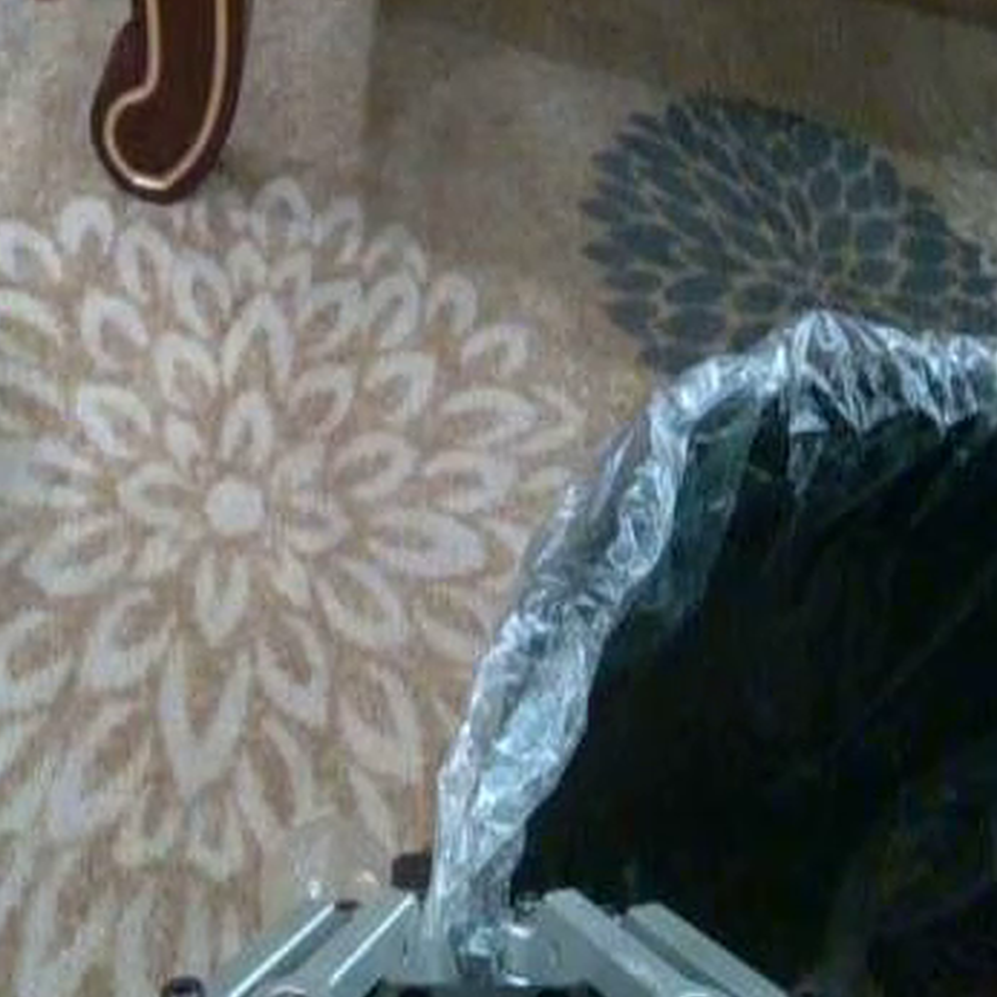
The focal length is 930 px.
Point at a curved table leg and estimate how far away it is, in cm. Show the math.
Location: (168, 85)
Endpoints: (126, 28), (243, 38)
Span in pixels = sqrt((243 - 126)^2 + (38 - 28)^2) = 117 px
Actual span: about 6.9 cm
Depth = focal length * actual span / span in pixels = 930 * 6.9 / 117 = 54.8 cm
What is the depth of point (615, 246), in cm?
67.5
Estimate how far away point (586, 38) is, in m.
0.799
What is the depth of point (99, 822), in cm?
41.5
